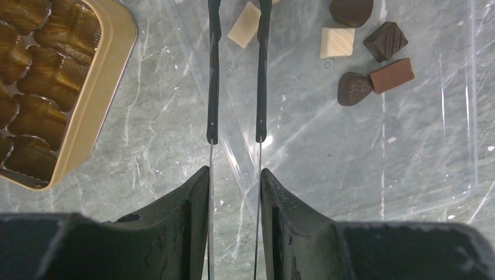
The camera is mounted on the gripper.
the golden compartmented tray at pixel 111,75 vs the point at 83,179 nearer camera ... The golden compartmented tray at pixel 111,75
distance from camera to the dark dome at pixel 353,88 ... 23.4 centimeters
Euclidean the mid-brown block at pixel 391,75–the golden compartmented tray at pixel 111,75 ... 25.6 centimeters
the point at 176,165 depth from viewpoint ... 28.6 centimeters
nearest pick (the mid-brown block at pixel 391,75, the point at 398,212) ... The mid-brown block at pixel 391,75
depth to the point at 183,38 ... 23.6 centimeters
spatial distance the point at 183,38 to the point at 189,34 ... 0.6 centimeters
point-to-point distance the dark dome at pixel 353,88–the point at 83,179 ... 31.3 centimeters
